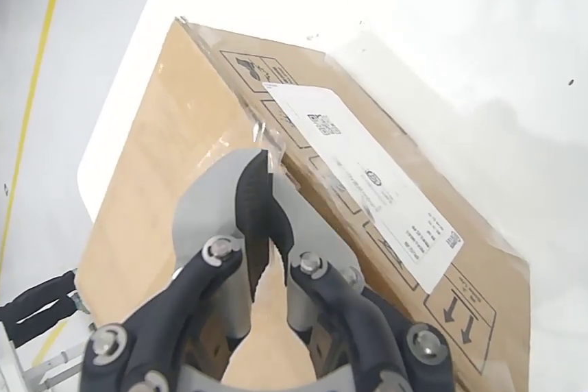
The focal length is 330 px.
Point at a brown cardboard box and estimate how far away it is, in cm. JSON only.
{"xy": [204, 103], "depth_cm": 16.6}
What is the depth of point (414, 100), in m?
0.27
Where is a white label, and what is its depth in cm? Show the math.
Pixel: (421, 236)
Endpoints: (294, 85), (447, 268)
Size in pixels = √((447 - 294)² + (268 - 85)²) = 239 px
Physical size ≈ 13.0 cm
Distance = focal length × physical size / size in pixels = 330 × 13.0 / 239 = 17.9 cm
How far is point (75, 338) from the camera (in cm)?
272.3
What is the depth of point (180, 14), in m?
0.40
